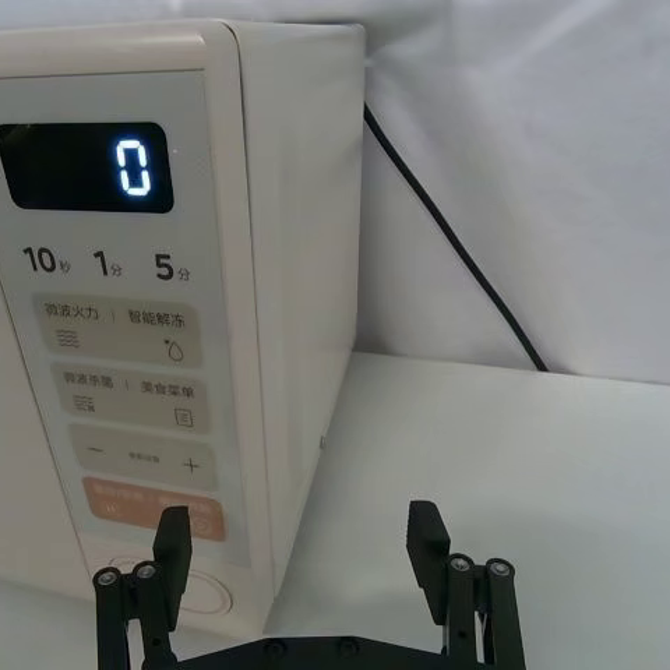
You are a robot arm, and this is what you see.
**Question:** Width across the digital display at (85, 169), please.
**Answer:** about 2.4 centimetres

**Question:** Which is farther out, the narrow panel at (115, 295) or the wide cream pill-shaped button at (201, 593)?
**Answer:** the wide cream pill-shaped button

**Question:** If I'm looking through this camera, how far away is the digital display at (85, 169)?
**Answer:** about 15.4 centimetres

